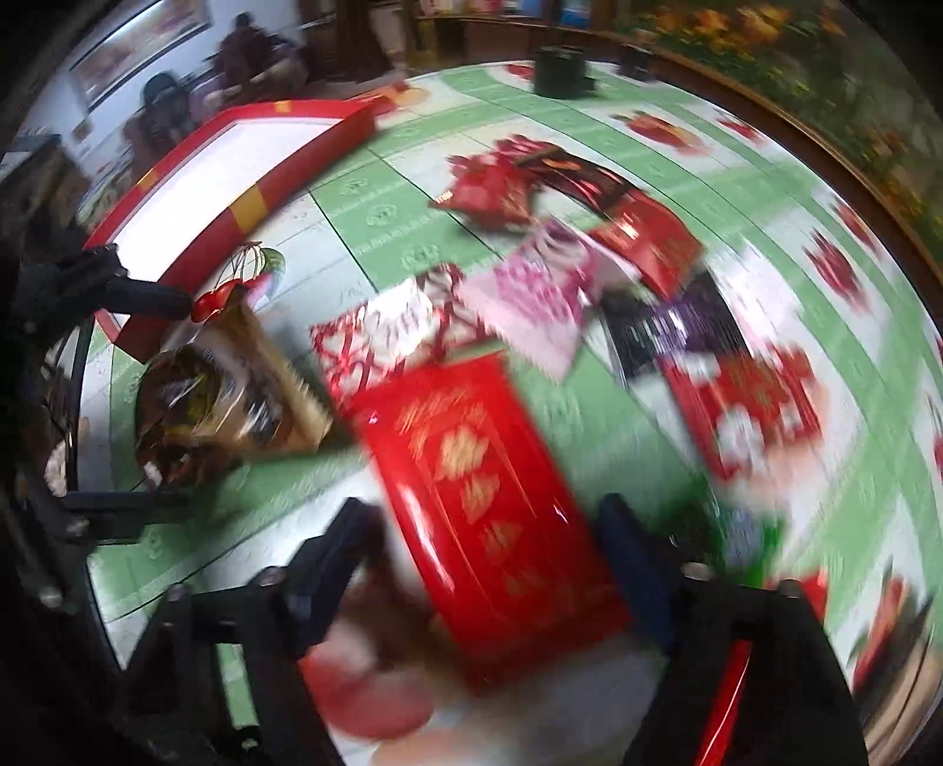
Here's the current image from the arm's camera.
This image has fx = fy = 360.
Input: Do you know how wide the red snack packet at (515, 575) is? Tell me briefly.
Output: The real width of the red snack packet at (515, 575) is roughly 2.2 inches.
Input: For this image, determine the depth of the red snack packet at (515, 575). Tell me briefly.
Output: The camera is separated from the red snack packet at (515, 575) by 4.2 inches.
